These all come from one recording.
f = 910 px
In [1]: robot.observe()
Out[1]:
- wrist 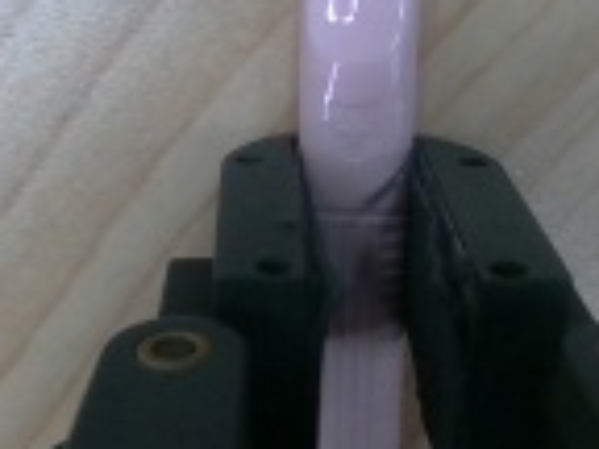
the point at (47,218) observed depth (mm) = 110
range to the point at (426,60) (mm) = 98
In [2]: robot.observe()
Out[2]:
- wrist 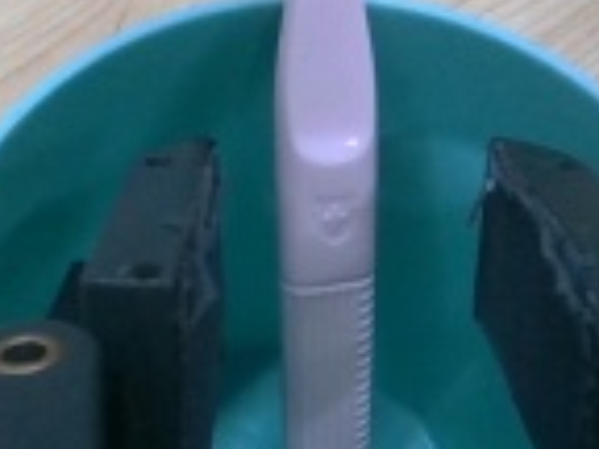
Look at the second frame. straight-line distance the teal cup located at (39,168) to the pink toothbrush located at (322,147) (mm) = 32
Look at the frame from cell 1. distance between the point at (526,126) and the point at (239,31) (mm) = 35
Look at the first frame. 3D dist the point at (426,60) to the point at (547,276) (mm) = 32
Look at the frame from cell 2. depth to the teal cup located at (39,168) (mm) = 102
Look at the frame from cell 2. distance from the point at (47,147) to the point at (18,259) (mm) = 13
